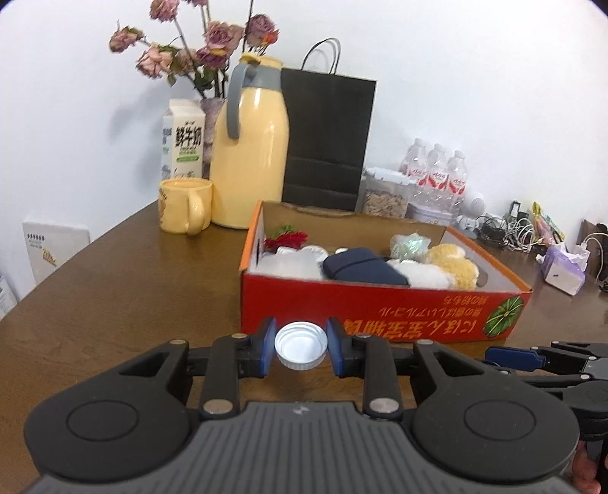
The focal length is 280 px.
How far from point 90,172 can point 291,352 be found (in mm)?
917

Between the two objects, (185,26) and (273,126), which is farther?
(185,26)

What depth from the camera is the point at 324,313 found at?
0.23 m

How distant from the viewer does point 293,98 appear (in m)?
0.55

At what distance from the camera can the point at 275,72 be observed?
1.410 feet

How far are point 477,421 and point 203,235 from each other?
1.500 ft

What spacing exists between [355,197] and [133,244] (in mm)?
463

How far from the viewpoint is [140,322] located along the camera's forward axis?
24.0 centimetres

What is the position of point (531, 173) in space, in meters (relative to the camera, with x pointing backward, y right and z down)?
(-0.697, 0.776, -0.271)

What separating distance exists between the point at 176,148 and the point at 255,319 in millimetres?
435

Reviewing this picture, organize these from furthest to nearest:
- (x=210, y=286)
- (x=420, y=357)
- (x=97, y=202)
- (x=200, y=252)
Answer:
(x=97, y=202)
(x=200, y=252)
(x=210, y=286)
(x=420, y=357)

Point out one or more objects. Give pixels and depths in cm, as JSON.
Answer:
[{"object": "pouch", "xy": [361, 266], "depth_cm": 31.4}, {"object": "white round plastic cap", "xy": [301, 345], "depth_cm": 13.2}, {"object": "jug", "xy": [249, 167], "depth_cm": 46.0}, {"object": "tabletop", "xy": [114, 296], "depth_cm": 26.6}, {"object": "mug", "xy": [186, 205], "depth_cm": 42.3}, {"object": "plush toy", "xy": [447, 267], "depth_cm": 30.0}]

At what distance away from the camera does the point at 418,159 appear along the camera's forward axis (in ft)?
2.22

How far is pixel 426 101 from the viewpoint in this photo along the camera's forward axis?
2.074 ft

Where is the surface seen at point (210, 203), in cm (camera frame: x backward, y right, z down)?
(-47.6, -16.1, -8.9)

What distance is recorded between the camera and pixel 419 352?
89 millimetres

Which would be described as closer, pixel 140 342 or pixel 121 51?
pixel 140 342

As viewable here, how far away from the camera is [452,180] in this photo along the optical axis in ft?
2.21
